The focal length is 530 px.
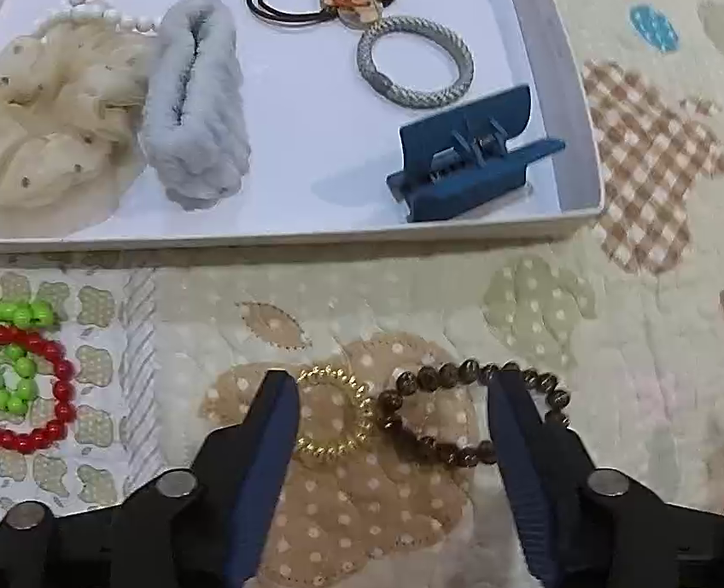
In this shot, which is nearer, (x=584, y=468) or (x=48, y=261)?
(x=584, y=468)

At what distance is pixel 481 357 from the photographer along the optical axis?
225 millimetres

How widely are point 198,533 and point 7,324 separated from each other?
18.5 cm

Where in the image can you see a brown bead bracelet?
(475,414)

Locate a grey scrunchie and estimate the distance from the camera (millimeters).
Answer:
(197, 101), 184 millimeters

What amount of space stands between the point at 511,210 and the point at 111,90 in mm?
192

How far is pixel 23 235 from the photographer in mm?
205

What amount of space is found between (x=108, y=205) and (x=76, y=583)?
0.187 metres

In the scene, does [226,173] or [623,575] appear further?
[226,173]

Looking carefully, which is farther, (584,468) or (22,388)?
(22,388)

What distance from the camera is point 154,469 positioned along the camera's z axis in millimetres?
201

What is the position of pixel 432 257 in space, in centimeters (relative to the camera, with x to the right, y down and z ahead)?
(3.1, -1.6, 23.2)

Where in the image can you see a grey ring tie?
(415, 60)

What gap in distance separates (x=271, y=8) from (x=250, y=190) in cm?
10.5

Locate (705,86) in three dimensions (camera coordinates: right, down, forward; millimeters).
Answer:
(231, -136, 278)

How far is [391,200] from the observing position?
234 millimetres

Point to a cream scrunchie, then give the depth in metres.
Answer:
(31, 125), 0.197 metres

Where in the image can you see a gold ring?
(329, 414)

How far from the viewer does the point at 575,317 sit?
0.233m

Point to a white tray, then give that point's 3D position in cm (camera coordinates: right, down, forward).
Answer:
(553, 35), at (10.0, -13.5, 23.9)

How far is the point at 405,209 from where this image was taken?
23.4 centimetres

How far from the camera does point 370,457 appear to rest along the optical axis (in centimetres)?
21.1

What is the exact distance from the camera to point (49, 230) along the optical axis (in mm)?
211
